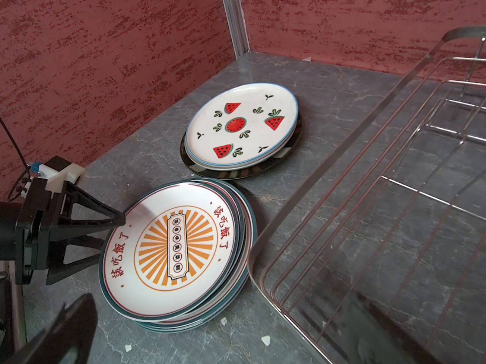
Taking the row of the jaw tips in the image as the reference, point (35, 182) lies above it.
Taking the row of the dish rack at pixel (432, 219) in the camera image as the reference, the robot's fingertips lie below it.
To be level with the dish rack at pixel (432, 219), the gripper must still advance 16.7cm.
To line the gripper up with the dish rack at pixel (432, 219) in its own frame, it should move 24.2cm right and 8.6cm down.
